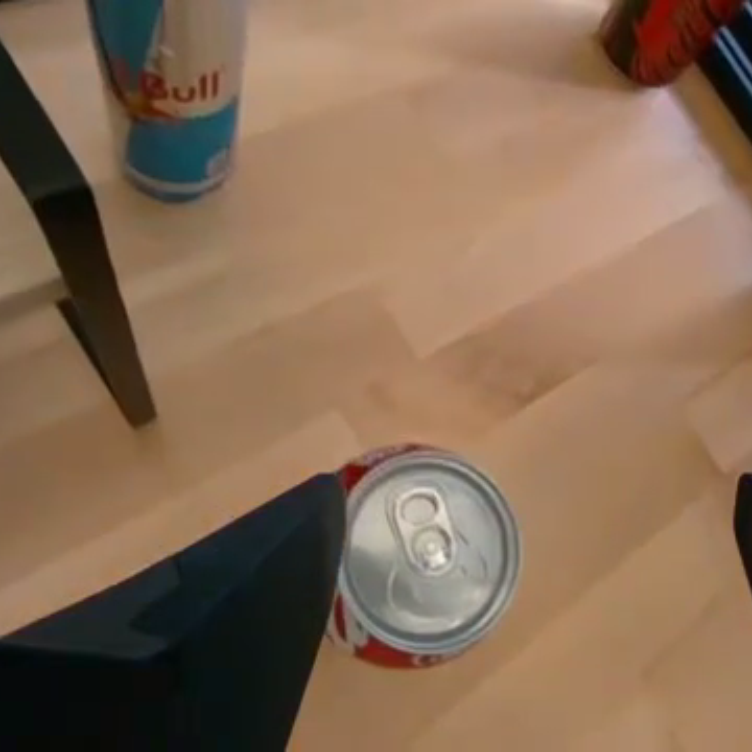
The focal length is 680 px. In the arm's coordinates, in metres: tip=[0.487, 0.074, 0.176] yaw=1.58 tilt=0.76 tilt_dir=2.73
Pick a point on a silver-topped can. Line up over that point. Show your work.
Silver-topped can: at (433, 556)
Where the gripper would land: (427, 538)
Offset right in the image ≈ 0.002 m
Offset up in the image ≈ -0.004 m
Image right, in the arm's axes = (cos(yaw), sin(yaw)) = (cos(1.58), sin(1.58)) = (-0.009, 1.000)
Image up, in the arm's axes = (-sin(yaw), cos(yaw)) = (-1.000, -0.009)
Move = offset right × image right + offset up × image up = 0.002 × (-0.009, 1.000) + (-0.004) × (-1.000, -0.009) = (0.004, 0.002) m
New position = tip + move = (0.487, 0.074) + (0.004, 0.002) = (0.491, 0.076) m
Distance to move = √(0.004² + 0.002²) = 0.004 m
Lined up to begin with (within 0.02 m)? 0.004 < 0.02, so yes
